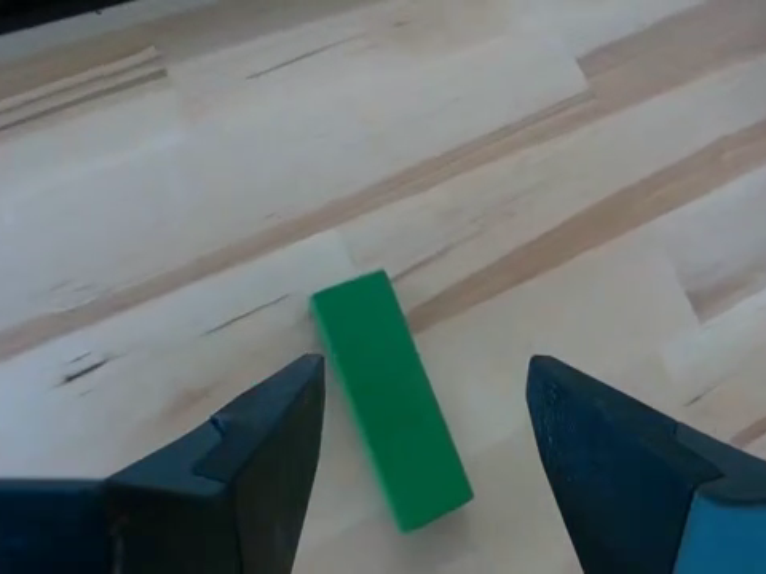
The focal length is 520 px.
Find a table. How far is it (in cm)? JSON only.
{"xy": [544, 190], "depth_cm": 19.0}
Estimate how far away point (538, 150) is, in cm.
19.3
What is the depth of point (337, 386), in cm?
16.4
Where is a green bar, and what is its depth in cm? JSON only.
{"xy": [391, 397], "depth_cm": 15.3}
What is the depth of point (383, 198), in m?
0.177
